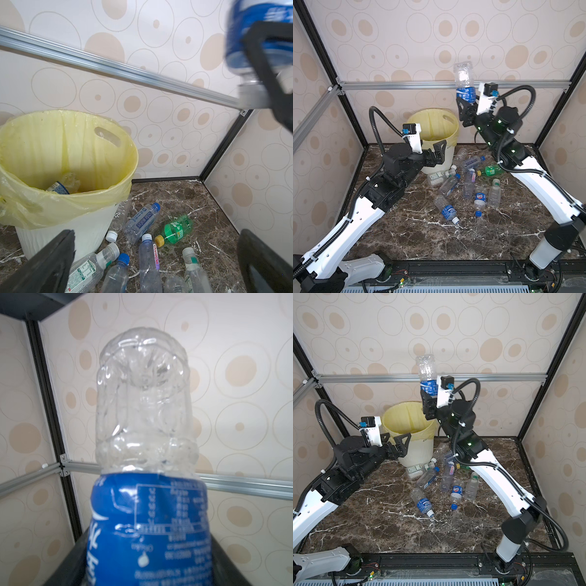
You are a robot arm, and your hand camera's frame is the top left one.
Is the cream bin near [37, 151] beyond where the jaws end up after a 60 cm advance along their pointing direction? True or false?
false
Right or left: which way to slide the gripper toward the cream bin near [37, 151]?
left
